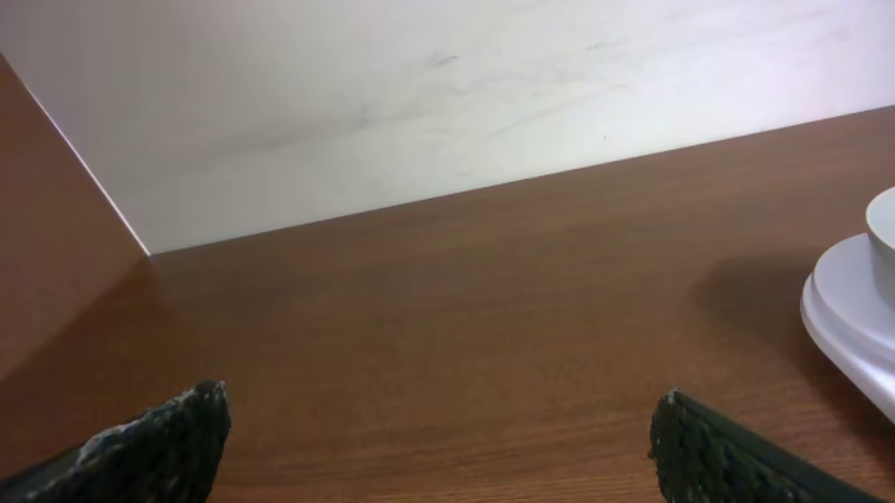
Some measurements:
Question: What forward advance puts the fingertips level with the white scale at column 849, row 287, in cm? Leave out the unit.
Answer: 15.7

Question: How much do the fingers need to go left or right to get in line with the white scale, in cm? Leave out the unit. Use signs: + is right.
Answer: 23.6

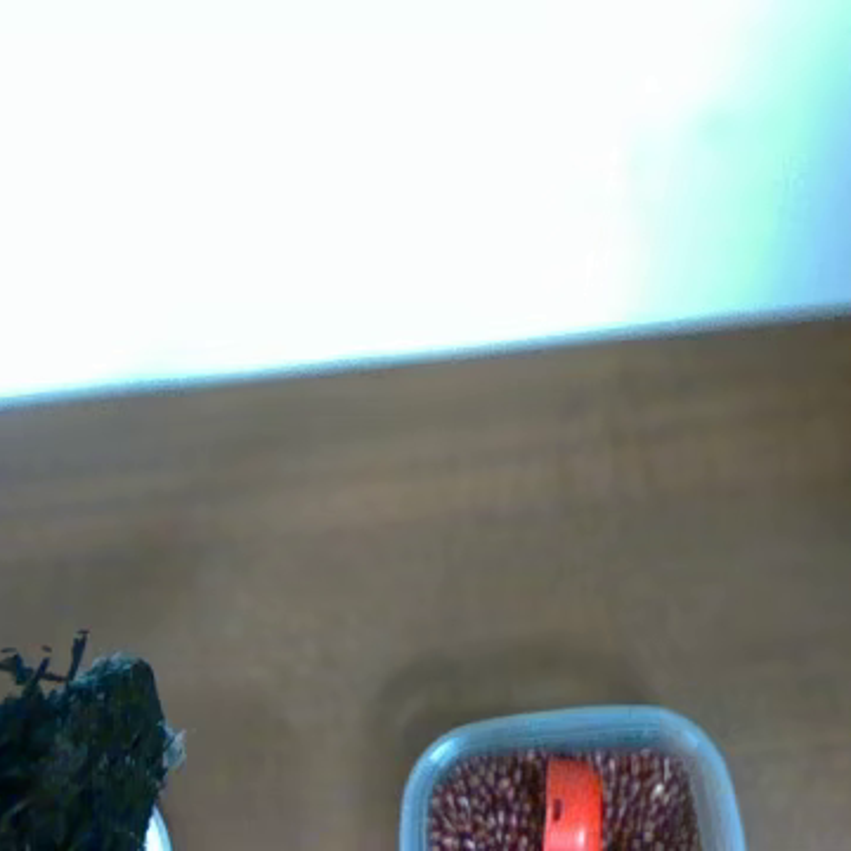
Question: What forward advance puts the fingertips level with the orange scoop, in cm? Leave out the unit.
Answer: 19.5

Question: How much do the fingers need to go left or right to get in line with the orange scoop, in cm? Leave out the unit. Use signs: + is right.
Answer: 1.7

